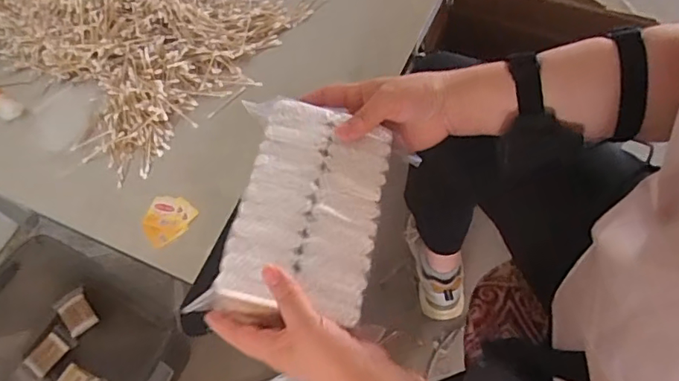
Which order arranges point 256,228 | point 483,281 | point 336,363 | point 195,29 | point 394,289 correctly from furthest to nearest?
point 394,289
point 195,29
point 483,281
point 256,228
point 336,363

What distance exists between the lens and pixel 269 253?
0.425 metres

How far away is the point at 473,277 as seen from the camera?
974 millimetres

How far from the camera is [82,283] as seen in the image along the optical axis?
1.093 metres

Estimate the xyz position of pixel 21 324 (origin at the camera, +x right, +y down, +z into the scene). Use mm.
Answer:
(-619, 261, 1039)

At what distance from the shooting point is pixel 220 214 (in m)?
0.692

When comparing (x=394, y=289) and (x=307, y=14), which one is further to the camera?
(x=394, y=289)

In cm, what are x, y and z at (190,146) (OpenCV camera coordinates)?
(-20.8, -6.1, 74.3)

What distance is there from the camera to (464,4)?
3.133 feet

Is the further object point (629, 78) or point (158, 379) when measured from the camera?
point (158, 379)

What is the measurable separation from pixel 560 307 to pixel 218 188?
1.452 feet

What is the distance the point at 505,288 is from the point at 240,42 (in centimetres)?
51.4

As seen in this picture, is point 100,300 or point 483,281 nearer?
point 483,281

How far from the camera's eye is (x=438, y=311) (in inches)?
39.33

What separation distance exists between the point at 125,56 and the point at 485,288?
23.61 inches

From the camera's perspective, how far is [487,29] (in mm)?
990

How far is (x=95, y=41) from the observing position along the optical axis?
771 millimetres

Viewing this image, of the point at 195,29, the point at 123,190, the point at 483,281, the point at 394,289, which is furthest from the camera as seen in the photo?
the point at 394,289

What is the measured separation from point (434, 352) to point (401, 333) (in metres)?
0.071

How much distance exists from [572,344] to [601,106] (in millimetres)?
208

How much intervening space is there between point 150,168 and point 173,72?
0.147m

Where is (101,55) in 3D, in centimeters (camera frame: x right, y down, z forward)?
(-34.4, -19.6, 77.4)

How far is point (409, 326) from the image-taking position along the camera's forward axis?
3.432ft
